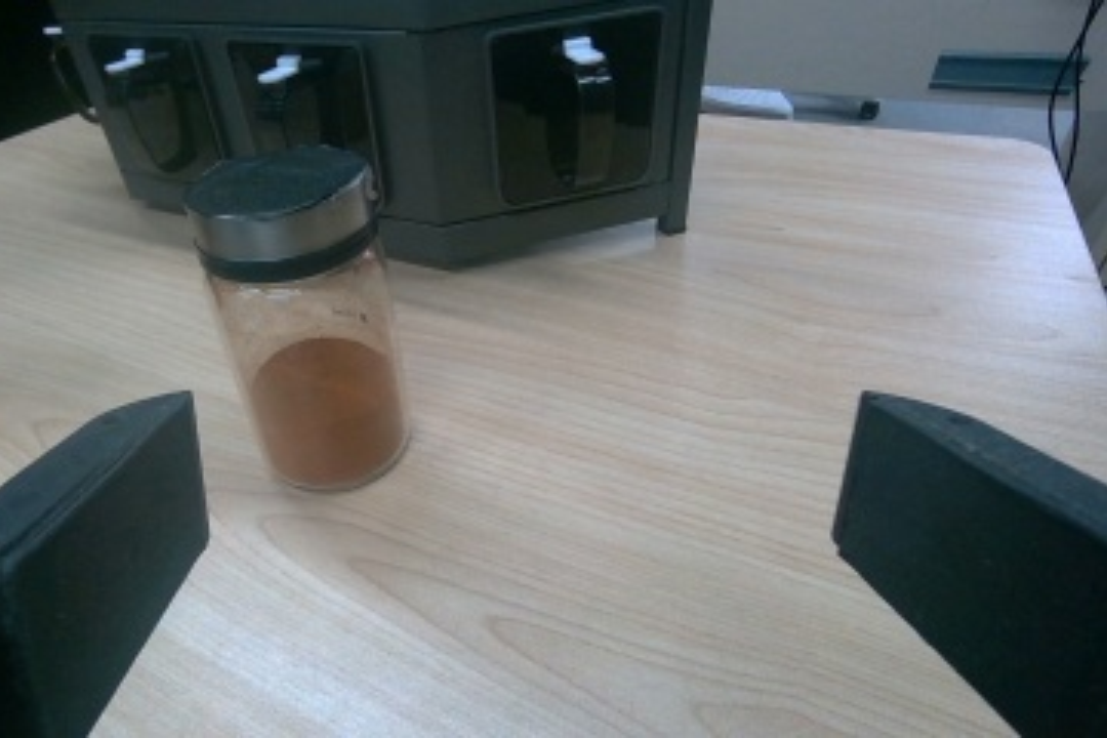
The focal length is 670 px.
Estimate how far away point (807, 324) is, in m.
0.299
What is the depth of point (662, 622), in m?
0.188
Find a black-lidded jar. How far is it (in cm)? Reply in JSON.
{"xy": [302, 315], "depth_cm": 19.8}
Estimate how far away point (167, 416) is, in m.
0.082
